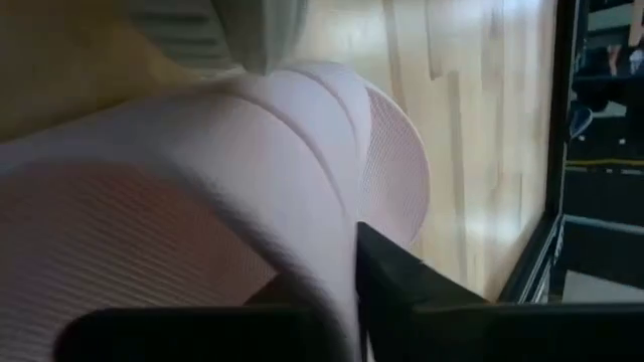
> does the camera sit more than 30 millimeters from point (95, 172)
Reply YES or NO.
YES
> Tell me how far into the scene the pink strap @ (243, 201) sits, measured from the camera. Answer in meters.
Roughly 0.064 meters from the viewpoint.
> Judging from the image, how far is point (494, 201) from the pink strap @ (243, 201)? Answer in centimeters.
About 34.0 centimeters, straight-line.
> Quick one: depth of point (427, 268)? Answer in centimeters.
It's about 7.3 centimeters away.
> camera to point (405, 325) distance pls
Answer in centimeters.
Maybe 6.2 centimeters.
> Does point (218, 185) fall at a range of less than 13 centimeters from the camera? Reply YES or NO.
YES
